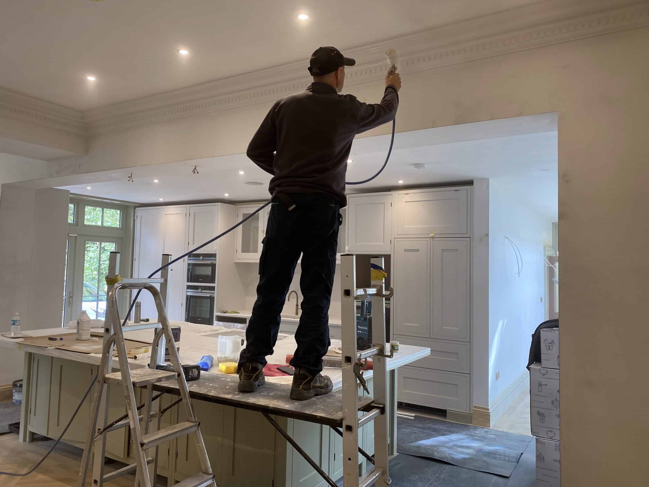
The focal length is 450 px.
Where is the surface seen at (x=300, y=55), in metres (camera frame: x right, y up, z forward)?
(-0.15, 1.12, 2.70)

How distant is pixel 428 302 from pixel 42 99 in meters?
4.05

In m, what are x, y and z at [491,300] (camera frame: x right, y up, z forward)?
(1.72, -0.59, 4.65)

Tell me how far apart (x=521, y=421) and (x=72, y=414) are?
417cm

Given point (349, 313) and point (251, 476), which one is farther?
point (251, 476)

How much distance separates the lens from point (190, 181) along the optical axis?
5.45 m

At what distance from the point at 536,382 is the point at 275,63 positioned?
2.60 meters

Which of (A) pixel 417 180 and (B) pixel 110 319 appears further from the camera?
(A) pixel 417 180

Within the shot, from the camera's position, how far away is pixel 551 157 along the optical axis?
3881 millimetres

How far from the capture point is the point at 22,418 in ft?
11.7

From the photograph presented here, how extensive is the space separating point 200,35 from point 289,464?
2.33 meters

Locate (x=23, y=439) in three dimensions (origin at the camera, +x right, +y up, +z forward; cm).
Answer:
(-236, -154, 354)

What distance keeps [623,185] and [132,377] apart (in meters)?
2.16

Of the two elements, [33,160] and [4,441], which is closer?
[4,441]

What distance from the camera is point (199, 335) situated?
365 centimetres

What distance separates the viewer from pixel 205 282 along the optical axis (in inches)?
264

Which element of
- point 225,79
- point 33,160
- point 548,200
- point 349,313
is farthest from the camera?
point 548,200

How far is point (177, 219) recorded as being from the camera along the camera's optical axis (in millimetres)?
7074

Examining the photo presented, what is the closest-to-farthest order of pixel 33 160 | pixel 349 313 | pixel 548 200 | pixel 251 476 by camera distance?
1. pixel 349 313
2. pixel 251 476
3. pixel 33 160
4. pixel 548 200

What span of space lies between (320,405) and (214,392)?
46cm

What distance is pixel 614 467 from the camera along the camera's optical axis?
6.31 feet

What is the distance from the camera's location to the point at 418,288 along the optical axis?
5055 mm

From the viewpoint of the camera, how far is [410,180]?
16.5ft
